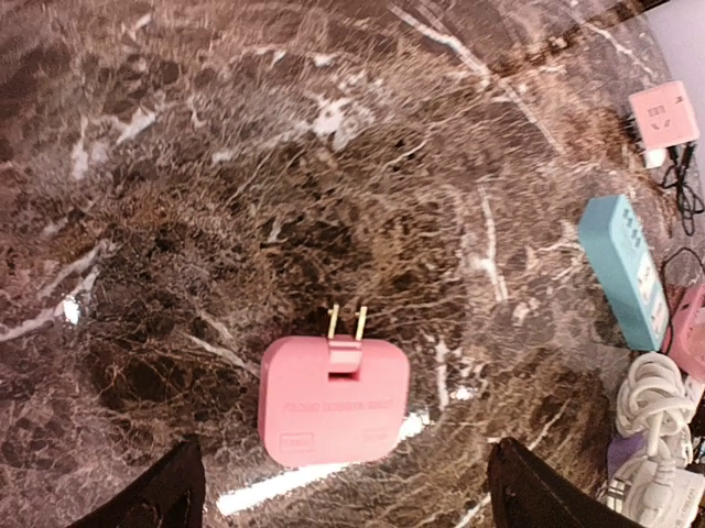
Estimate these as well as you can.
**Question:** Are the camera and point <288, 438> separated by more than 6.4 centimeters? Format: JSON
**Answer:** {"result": true}

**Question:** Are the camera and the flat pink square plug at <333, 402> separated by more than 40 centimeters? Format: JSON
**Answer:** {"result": false}

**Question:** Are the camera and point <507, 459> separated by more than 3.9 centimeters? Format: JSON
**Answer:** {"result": true}

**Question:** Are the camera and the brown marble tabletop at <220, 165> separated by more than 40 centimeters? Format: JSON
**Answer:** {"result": false}

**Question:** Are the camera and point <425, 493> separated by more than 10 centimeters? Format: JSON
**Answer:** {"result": true}

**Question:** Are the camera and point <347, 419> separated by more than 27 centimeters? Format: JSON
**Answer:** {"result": false}

